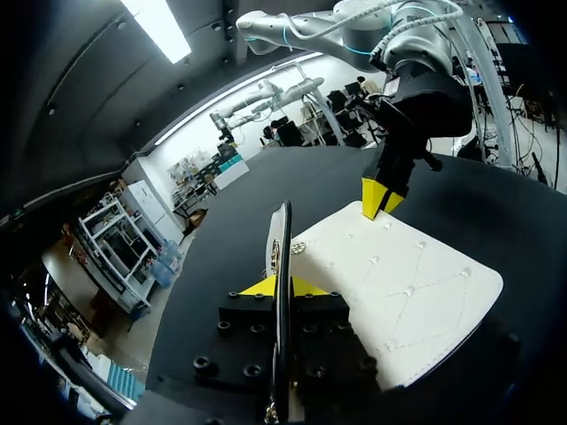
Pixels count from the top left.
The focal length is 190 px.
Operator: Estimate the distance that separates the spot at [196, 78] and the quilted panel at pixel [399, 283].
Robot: 5.84 m.
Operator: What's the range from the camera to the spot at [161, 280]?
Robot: 2.51 m.
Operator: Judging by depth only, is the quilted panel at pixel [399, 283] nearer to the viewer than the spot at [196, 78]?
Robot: Yes.
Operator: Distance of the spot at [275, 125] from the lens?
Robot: 4.42 m.
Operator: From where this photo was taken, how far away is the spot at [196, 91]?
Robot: 4.07 m.
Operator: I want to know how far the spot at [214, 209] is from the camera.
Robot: 0.98 m.
